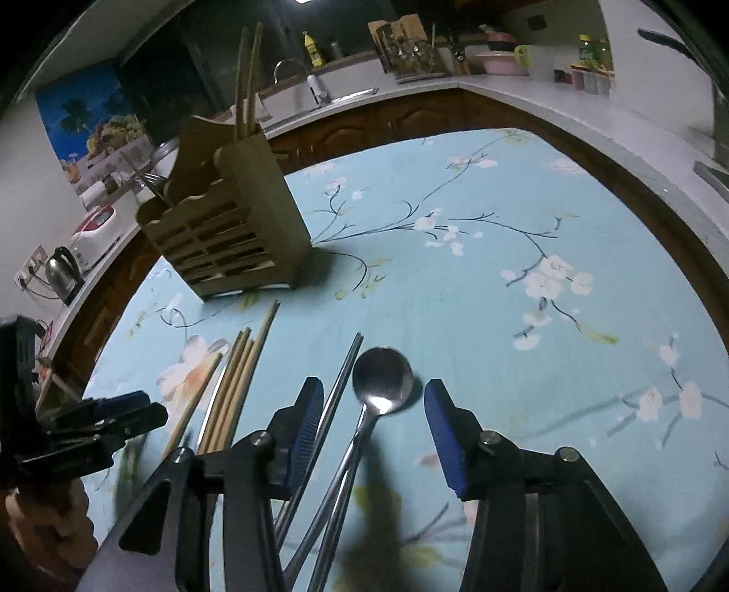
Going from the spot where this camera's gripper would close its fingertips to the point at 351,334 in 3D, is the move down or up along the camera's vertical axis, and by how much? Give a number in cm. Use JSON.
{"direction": "up", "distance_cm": 2.1}

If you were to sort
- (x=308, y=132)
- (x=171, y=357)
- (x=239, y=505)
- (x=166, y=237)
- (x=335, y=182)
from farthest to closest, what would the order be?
(x=308, y=132)
(x=335, y=182)
(x=171, y=357)
(x=166, y=237)
(x=239, y=505)

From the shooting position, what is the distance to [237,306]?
25.7 centimetres

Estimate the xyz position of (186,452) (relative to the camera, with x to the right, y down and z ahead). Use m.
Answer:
(-0.058, 0.044, 0.066)

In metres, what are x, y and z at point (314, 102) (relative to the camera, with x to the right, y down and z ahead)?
(-0.335, -1.255, 1.313)

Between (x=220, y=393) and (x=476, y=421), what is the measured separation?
0.598 ft

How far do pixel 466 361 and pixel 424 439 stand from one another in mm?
50

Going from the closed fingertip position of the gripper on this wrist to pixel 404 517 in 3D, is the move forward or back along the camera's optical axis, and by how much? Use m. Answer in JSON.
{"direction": "back", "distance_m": 0.023}

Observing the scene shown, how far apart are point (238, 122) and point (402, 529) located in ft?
0.935

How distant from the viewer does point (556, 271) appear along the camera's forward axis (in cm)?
16.9

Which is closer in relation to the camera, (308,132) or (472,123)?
(472,123)

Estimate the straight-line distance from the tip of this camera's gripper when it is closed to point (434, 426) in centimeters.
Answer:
3.8

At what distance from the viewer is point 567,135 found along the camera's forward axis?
0.290 meters

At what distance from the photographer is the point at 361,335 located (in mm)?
188

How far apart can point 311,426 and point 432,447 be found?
0.065m

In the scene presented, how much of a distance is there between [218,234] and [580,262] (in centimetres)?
29.4

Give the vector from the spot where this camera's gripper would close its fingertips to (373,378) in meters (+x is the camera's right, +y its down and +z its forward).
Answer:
(0.001, -0.001, 0.018)

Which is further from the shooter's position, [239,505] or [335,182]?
[335,182]

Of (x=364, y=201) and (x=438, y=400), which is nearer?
(x=438, y=400)

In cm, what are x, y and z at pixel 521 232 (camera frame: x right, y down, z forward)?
(12.9, -6.8, 20.6)

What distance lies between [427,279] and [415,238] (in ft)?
0.179

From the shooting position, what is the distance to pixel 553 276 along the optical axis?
16.7cm

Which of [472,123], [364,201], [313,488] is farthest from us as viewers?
[472,123]

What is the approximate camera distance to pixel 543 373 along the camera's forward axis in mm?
130

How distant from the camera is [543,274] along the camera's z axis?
17.1 cm

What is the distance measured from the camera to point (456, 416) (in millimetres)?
90

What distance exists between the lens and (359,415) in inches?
5.92
